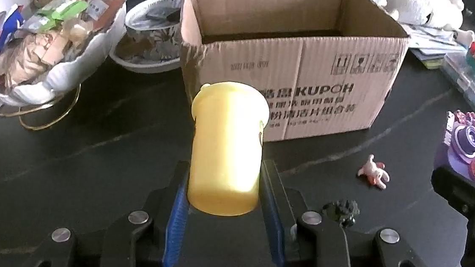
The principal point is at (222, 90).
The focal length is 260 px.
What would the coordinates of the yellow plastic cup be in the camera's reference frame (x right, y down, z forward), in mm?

(2, 6, 119)

